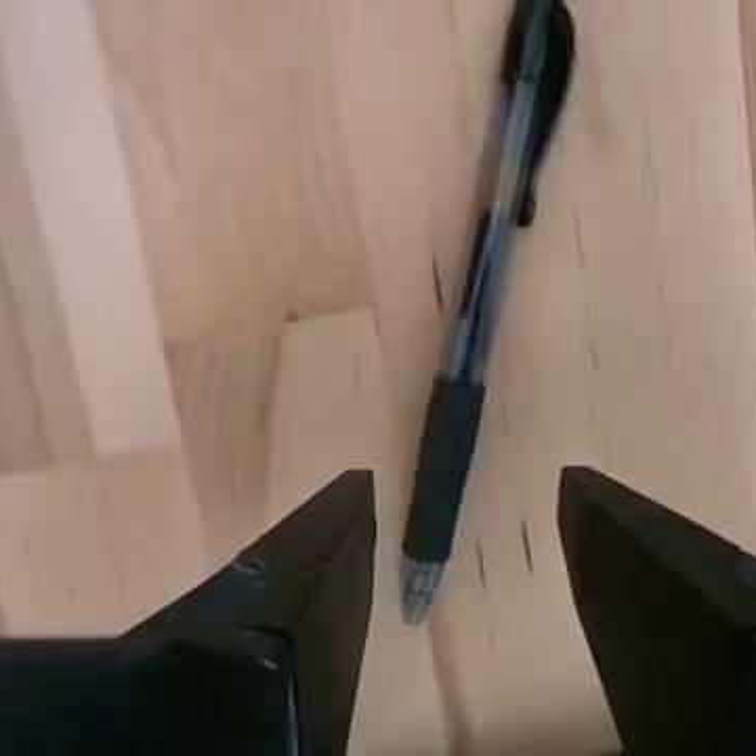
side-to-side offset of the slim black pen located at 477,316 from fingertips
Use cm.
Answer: Right: 0.5 cm
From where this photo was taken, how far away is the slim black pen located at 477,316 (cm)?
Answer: Roughly 14.4 cm
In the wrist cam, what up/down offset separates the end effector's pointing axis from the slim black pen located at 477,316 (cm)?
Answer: Up: 2.0 cm
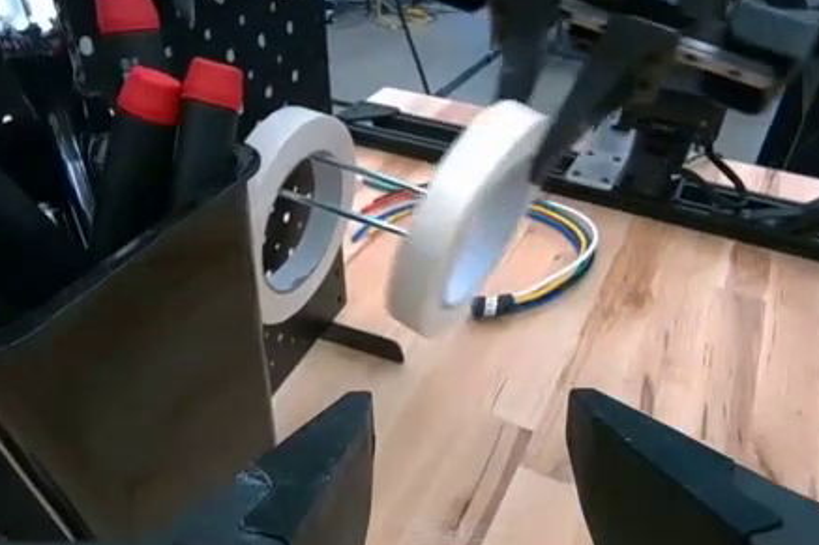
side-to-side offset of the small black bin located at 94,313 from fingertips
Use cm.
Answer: Left: 8.1 cm
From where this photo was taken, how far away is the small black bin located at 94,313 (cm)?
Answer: Roughly 13.2 cm
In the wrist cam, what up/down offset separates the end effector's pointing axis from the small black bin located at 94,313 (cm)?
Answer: Up: 1.1 cm
